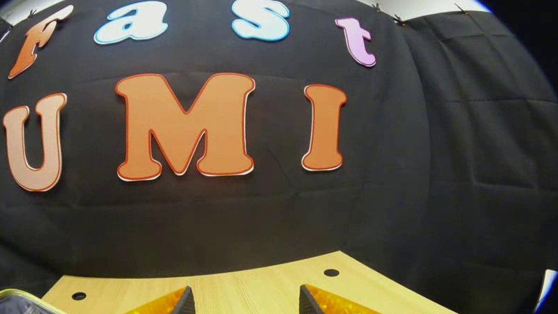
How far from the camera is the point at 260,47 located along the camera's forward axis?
0.590 m

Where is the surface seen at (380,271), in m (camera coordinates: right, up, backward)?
(0.509, -0.575, -0.855)

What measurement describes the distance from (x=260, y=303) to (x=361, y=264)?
419 mm

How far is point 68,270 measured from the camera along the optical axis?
38.3cm

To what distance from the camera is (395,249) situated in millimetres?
858

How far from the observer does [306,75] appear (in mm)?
660

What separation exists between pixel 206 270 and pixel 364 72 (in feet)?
3.196

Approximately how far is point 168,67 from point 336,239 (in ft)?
2.820

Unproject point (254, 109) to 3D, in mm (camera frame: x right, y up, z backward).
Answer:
(-62, 145, -593)

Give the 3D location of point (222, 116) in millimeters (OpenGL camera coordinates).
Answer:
(-139, 121, -552)

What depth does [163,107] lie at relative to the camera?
48.6 cm

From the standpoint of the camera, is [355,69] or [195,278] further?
[355,69]

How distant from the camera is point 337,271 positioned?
0.658m

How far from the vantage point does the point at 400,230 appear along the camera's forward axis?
85.9cm

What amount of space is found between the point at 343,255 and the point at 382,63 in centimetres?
90.9

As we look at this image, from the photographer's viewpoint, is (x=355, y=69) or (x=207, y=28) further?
(x=355, y=69)

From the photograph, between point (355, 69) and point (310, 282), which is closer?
point (310, 282)

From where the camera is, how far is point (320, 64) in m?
0.681

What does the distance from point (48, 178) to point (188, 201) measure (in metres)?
0.423

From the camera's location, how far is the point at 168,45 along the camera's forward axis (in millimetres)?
482

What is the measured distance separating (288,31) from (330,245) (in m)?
0.869
